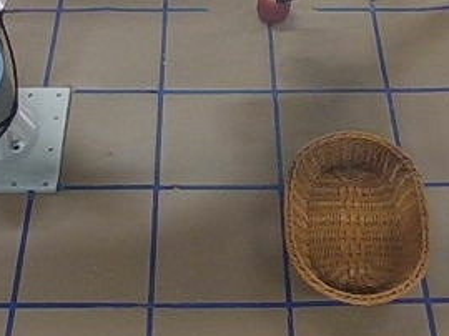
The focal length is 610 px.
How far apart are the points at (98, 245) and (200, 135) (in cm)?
30.8
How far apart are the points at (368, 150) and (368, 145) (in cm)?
1.1
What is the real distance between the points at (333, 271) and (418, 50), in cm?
58.9
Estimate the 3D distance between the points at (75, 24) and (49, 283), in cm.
63.6
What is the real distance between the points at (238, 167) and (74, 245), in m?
0.348
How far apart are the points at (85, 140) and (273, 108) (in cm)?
39.1
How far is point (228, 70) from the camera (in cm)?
132.7
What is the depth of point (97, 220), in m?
1.148
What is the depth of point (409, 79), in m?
1.310
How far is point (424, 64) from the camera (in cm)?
133.5
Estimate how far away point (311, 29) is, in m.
1.388
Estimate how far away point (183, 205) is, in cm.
115.7
